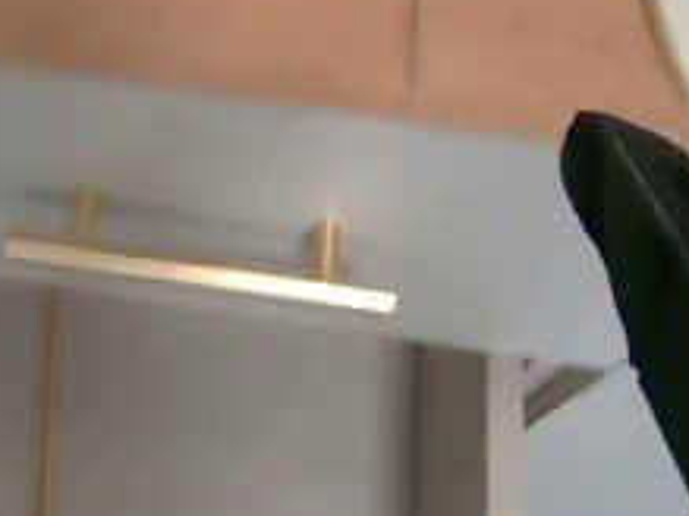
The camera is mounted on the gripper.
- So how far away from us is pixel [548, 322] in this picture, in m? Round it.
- 0.50 meters
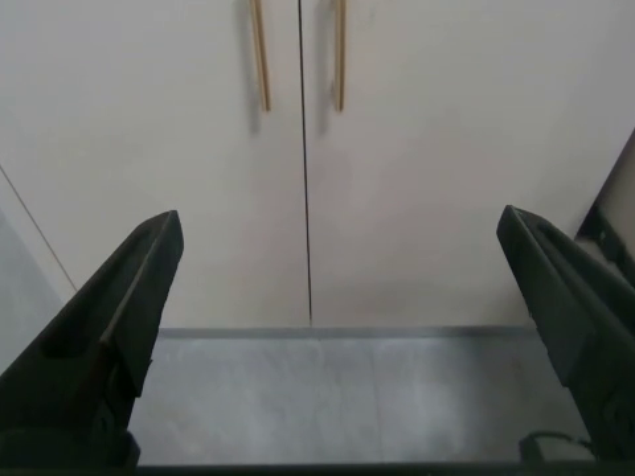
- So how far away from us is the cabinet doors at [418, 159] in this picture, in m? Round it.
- 0.55 meters
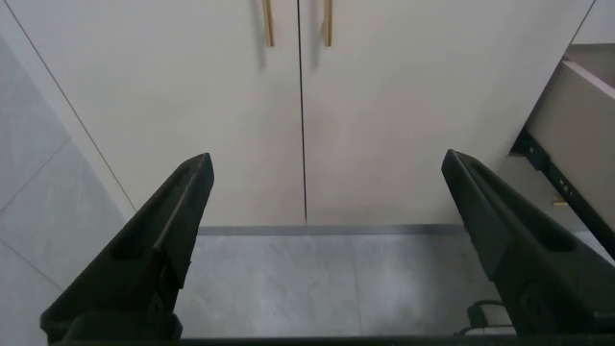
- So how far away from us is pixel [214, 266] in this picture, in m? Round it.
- 0.81 meters
